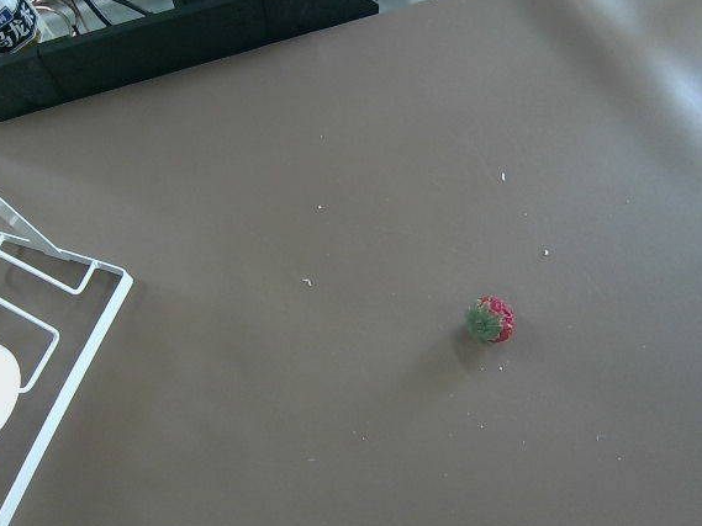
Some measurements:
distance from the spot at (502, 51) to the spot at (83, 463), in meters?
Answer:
About 0.462 m.
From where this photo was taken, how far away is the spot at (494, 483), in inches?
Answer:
About 14.1 in.
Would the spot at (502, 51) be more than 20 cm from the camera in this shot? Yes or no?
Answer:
Yes.
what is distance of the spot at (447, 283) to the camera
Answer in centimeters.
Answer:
About 41.5 cm.
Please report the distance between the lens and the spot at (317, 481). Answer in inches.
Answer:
About 14.2 in.
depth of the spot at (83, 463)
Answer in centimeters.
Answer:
About 36.9 cm.
